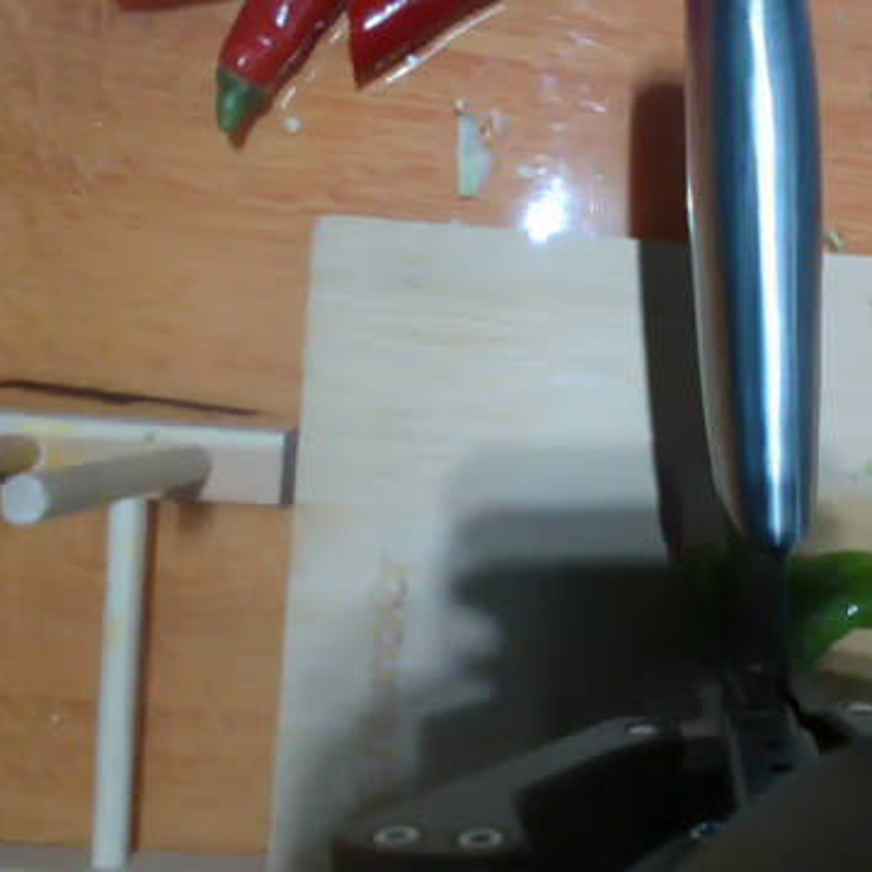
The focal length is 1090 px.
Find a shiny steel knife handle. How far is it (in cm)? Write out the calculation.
Position in the image: (752, 112)
Edge pixels: (695, 278), (819, 272)
Span in the image = sqrt((819 - 695)^2 + (278 - 272)^2) = 124 px
True span ≈ 1.9 cm
Depth = focal length * true span / span in the image = 1090 * 1.9 / 124 = 16.7 cm
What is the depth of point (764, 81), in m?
0.166
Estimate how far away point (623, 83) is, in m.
0.297
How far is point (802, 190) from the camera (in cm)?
16.9
